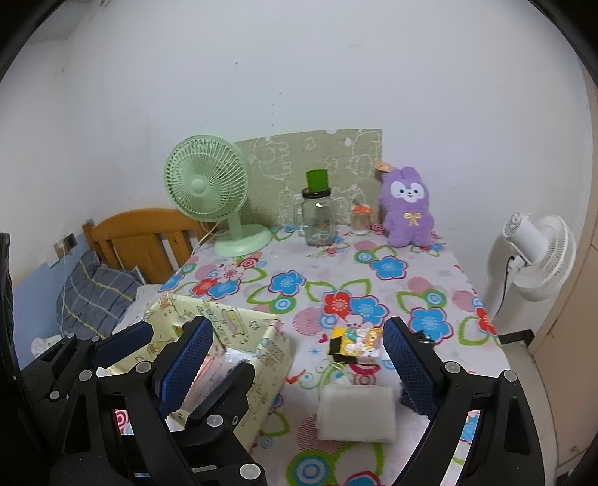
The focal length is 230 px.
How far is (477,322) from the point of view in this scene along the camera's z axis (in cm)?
28.8

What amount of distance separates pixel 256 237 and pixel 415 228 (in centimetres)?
41.5

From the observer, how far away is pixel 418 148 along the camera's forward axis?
523 millimetres

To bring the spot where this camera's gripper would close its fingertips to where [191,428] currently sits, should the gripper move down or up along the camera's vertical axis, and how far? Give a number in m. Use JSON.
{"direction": "down", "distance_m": 0.032}

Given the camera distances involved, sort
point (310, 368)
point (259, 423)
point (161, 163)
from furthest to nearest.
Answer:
point (161, 163) → point (310, 368) → point (259, 423)

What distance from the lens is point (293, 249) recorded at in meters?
0.585

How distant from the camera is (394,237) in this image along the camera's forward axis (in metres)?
0.519

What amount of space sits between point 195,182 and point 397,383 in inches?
20.31

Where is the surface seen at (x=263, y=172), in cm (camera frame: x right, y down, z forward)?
(-10.0, -25.0, 65.0)

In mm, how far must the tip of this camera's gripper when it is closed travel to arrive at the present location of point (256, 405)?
138

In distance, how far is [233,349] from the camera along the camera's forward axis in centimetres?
30.6

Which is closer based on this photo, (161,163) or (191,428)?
(191,428)

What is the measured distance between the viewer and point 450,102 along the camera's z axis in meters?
0.423

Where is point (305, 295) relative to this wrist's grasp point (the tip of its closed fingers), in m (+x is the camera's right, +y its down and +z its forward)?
(0.015, 0.037, 0.294)

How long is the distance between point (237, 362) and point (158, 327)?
0.427ft

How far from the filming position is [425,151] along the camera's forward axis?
0.523 meters

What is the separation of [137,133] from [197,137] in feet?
1.638

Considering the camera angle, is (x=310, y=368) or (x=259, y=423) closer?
(x=259, y=423)

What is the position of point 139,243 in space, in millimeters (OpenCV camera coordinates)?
(-699, -57, 852)

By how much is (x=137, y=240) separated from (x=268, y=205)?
64.7cm

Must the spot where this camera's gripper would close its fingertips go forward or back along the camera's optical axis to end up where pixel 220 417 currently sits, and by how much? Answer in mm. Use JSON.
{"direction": "back", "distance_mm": 56}

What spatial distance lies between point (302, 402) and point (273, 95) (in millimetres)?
687

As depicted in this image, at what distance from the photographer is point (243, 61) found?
1.545 ft

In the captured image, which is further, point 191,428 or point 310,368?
point 310,368

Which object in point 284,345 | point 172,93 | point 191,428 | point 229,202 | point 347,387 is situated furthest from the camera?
point 172,93

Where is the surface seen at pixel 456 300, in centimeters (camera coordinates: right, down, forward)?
(29.1, 8.1, 34.2)

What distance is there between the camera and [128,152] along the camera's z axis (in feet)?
2.204
